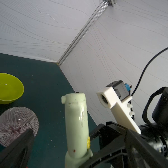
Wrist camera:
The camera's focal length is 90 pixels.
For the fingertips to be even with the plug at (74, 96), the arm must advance 0.049 m.
